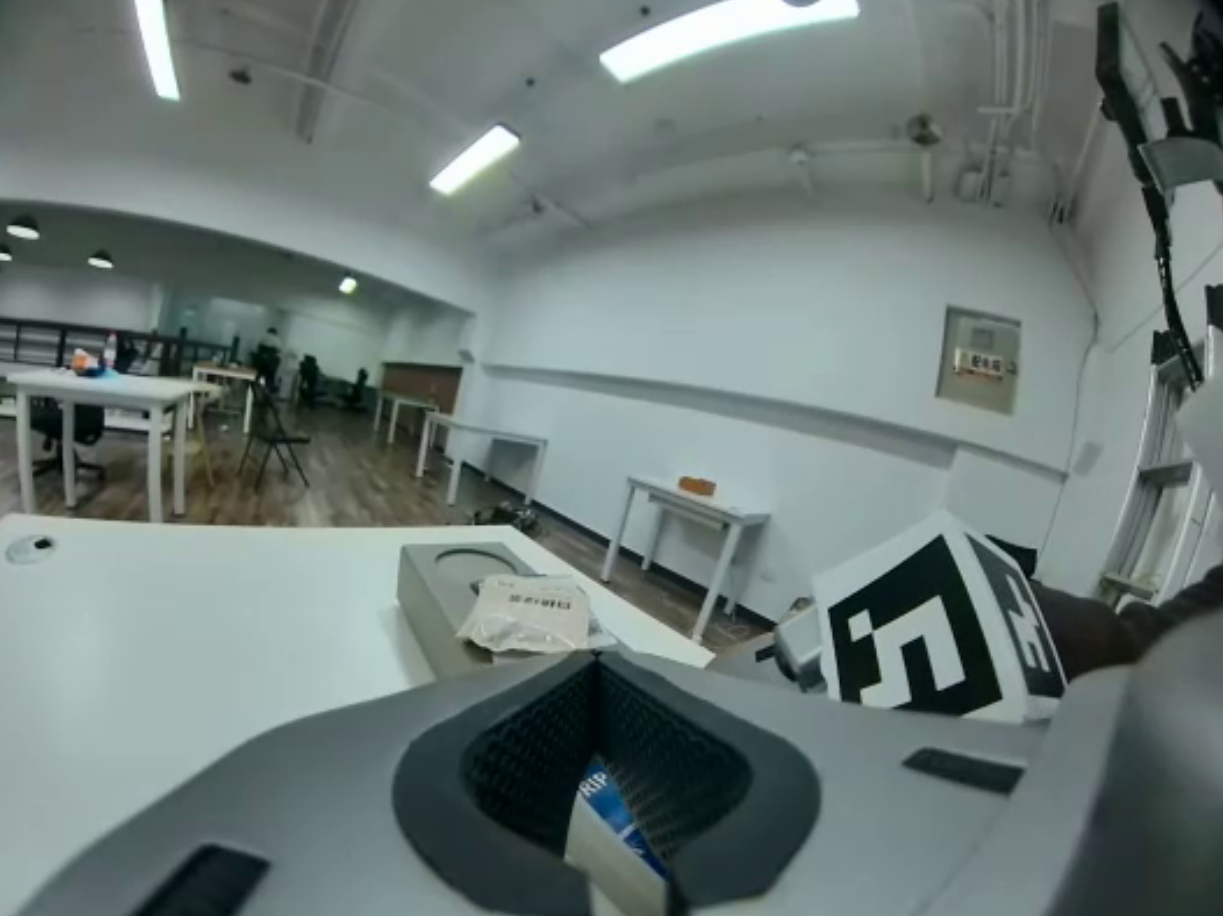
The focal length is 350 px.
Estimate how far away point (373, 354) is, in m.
5.611
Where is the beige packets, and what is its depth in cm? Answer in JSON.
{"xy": [521, 619], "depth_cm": 22.3}
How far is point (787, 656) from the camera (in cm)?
11.8
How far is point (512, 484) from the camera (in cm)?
390.5
